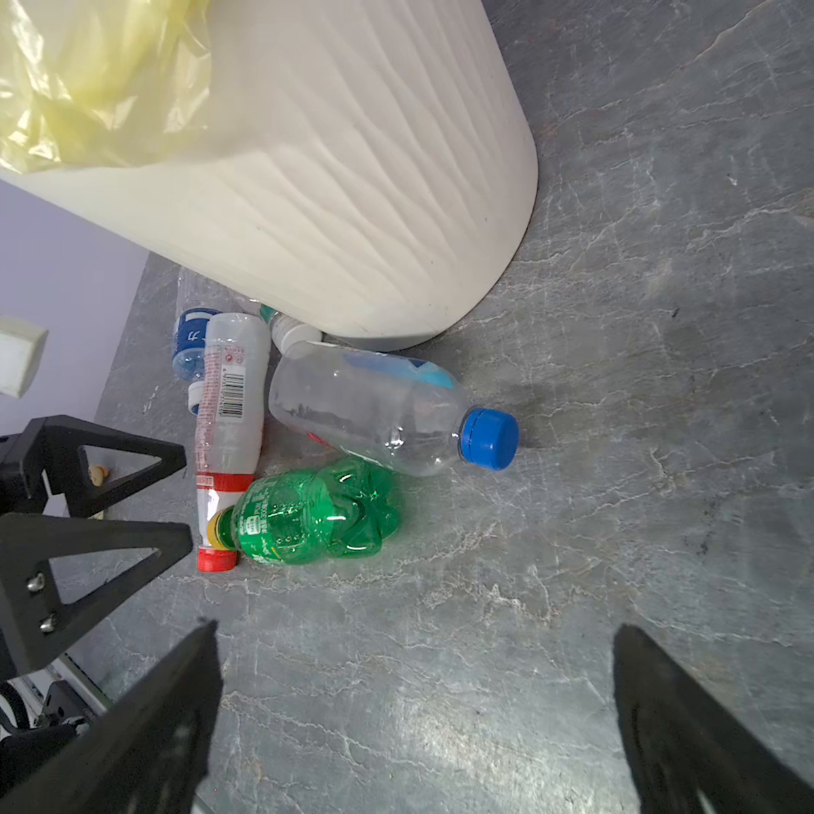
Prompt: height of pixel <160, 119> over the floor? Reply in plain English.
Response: It's 8.5 in up.

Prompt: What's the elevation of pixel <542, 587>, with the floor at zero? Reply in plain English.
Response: It's 0.0 in up.

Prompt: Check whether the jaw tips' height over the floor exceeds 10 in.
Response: no

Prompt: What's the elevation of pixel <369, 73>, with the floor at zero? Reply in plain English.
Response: It's 6.4 in up.

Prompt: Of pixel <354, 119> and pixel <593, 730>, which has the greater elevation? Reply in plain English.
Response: Pixel <354, 119> is higher.

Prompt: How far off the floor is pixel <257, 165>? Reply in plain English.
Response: It's 7.0 in up.

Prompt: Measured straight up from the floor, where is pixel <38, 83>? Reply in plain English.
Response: Its height is 9.6 in.

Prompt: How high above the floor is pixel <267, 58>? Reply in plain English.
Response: It's 7.8 in up.

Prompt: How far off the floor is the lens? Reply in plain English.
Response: It's 10.3 in up.

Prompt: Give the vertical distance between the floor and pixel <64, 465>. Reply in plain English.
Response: Its height is 5.8 in.

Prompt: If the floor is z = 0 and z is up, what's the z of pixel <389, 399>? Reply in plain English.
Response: Its height is 2.5 in.

